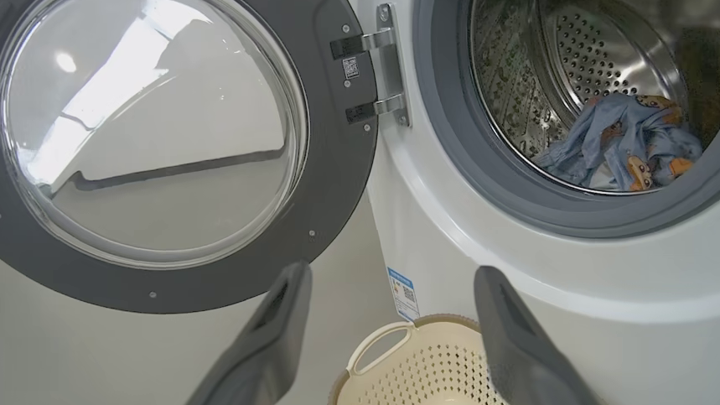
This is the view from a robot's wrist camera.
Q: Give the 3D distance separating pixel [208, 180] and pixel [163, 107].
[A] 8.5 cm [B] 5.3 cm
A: A
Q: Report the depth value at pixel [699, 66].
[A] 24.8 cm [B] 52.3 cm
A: B
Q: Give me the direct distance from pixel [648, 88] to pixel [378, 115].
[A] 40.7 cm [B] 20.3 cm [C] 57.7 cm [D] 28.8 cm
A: A
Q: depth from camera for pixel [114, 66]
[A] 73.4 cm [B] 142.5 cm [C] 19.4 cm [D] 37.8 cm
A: D
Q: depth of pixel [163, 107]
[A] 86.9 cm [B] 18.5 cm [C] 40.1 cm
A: C
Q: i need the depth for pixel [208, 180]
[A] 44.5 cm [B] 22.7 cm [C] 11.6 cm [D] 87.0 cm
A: A
